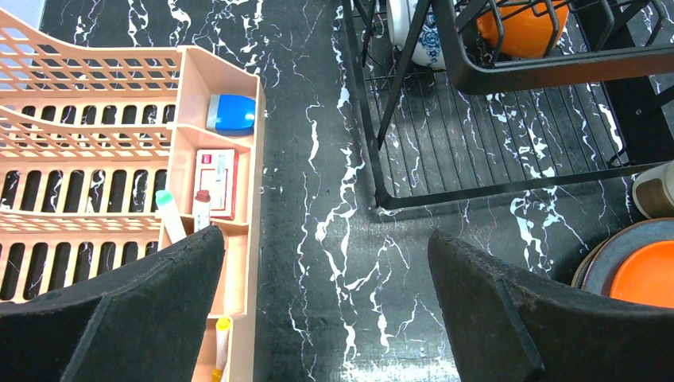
Input: Is the gap between the camera and the blue-patterned bowl at (430,44) smaller than 200 mm? Write 1 for yes and 0 for no.
Output: 0
Input: What depth would a depth sensor at the camera report for the cup at (655,189)? Answer in a sentence.
Output: That's 349 mm.
Input: Quick one: depth of the orange plastic lattice rack at (102,158)? Tell me briefly.
Output: 375 mm.
Input: For the red-and-white box at (214,181) and the point at (376,88), which is farther from the camera? Tell me briefly.
Output: The point at (376,88).
Input: How far from the camera would you say the point at (111,249) is? Tell me briefly.
Output: 360 mm, roughly.
Input: Which one is less deep in the scene, the point at (149,71) or the point at (586,112)? Answer in a sentence.
Output: Pretty sure it's the point at (149,71).
